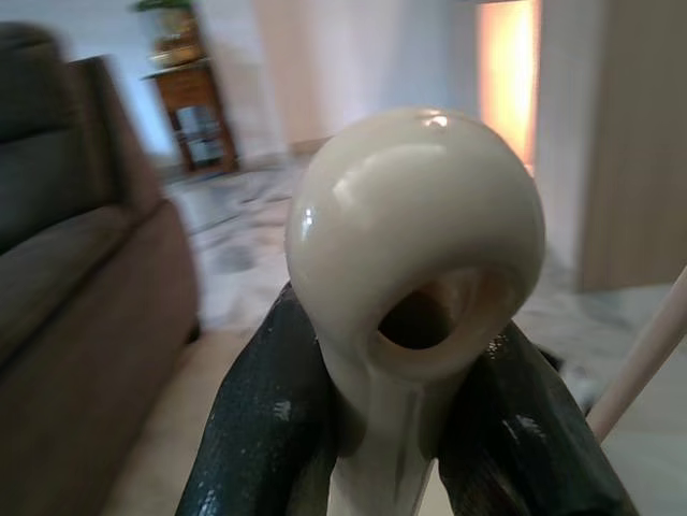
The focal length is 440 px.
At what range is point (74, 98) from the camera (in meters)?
0.89

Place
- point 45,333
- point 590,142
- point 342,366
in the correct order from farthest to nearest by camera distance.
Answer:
point 590,142 > point 45,333 > point 342,366

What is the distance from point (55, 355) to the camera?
796 millimetres

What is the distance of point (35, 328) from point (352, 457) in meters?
0.91

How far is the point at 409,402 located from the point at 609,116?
45.00 inches

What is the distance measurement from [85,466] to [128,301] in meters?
0.32

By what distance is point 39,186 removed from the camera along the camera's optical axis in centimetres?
87.2

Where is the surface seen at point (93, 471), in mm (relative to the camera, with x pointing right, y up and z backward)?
(-476, -405, -815)

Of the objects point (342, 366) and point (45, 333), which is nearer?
point (342, 366)

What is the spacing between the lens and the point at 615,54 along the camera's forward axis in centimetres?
92.1

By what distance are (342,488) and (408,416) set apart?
37 mm

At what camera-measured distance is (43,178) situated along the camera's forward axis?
0.87 m

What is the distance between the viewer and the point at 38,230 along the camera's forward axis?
88.9 cm

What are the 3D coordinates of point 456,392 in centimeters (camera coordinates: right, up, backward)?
(1.6, -2.0, -6.4)

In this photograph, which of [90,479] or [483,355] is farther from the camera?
[90,479]

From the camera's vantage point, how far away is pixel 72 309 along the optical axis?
81.6 cm

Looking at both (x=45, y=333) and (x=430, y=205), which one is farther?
(x=45, y=333)

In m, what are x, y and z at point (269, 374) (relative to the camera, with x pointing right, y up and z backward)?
(-0.011, -0.017, -0.061)

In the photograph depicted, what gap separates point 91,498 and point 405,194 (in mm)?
1008

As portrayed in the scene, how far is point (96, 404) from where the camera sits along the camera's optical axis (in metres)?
0.83

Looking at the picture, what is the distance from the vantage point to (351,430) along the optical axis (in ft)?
0.22

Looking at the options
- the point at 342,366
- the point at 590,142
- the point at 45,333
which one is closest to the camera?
the point at 342,366

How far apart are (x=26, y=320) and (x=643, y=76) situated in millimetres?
1319
